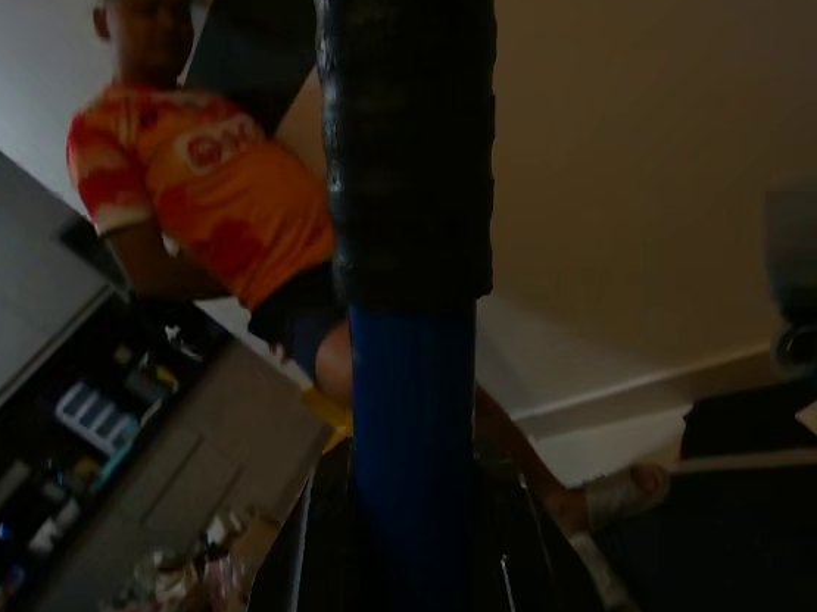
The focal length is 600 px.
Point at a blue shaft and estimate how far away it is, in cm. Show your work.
Position in the image: (412, 361)
Opposite edges: (355, 481), (471, 481)
Apparent size = 471 - 355 = 116 px
Actual size ~ 1.5 cm
Depth = focal length * actual size / apparent size = 600 * 1.5 / 116 = 7.8 cm
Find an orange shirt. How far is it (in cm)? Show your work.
Position in the image: (180, 158)
Opposite edges: (175, 241), (241, 111)
Apparent size = sqrt((241 - 175)**2 + (241 - 111)**2) = 146 px
Actual size ~ 27.2 cm
Depth = focal length * actual size / apparent size = 600 * 27.2 / 146 = 111.8 cm
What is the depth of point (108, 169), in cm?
98.8
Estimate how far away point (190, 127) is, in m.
1.042
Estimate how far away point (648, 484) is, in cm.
113.3
